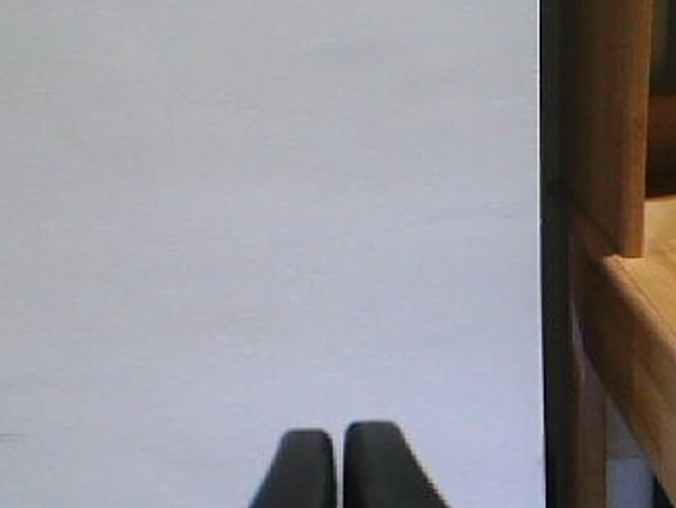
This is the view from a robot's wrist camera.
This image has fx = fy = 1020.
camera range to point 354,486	10.3 cm
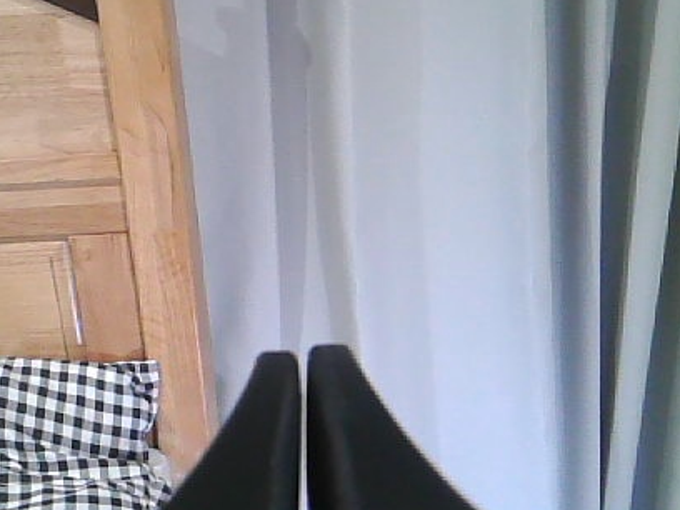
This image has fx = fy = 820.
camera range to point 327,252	94.6 cm
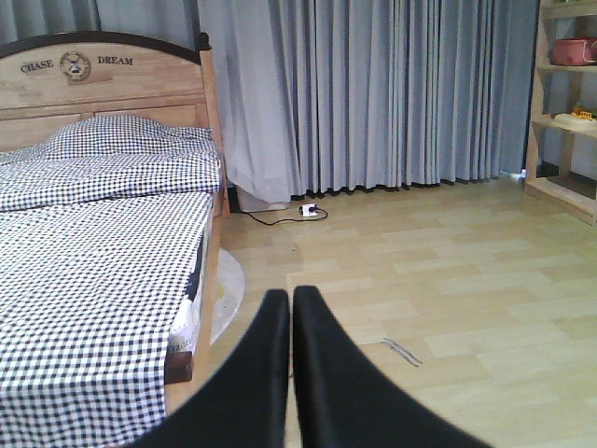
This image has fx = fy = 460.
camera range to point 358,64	301.5 cm
